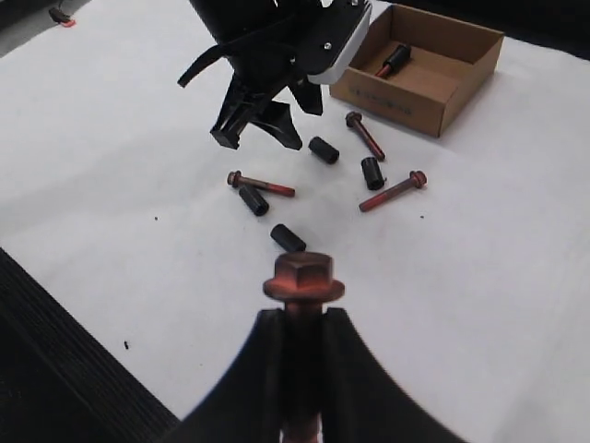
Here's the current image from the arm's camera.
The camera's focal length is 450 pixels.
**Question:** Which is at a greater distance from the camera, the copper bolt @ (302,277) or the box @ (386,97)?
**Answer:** The box.

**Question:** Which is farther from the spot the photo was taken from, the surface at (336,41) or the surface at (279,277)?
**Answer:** The surface at (336,41).

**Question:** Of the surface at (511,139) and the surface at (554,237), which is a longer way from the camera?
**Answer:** The surface at (511,139).

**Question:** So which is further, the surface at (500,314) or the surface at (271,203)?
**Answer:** The surface at (271,203).

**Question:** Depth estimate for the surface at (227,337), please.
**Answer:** 387 mm.

